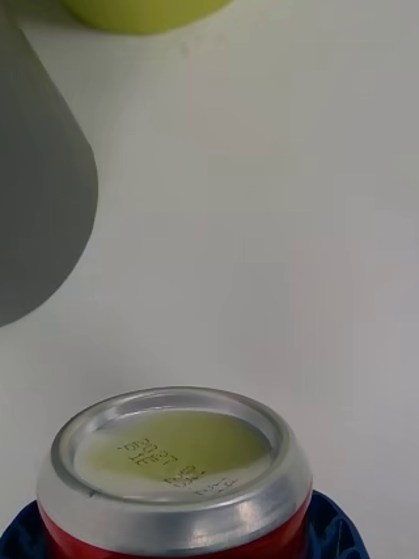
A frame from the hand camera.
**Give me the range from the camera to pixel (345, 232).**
26.5 cm.

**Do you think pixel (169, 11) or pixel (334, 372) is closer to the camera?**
Pixel (334, 372).

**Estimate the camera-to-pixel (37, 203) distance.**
23.5 cm.

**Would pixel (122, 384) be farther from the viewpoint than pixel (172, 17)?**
No.

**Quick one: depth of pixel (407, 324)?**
24.6 cm.

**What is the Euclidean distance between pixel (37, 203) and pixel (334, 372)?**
16.0 cm.

